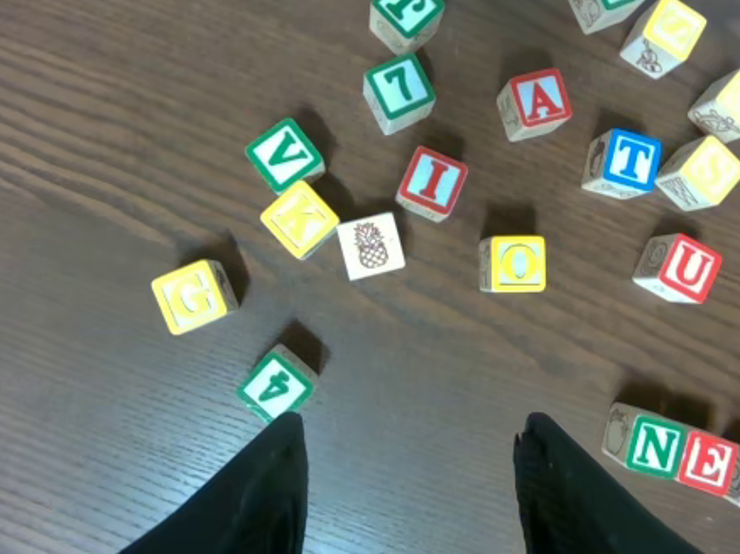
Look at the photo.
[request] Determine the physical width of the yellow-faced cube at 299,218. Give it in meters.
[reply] 0.030 m
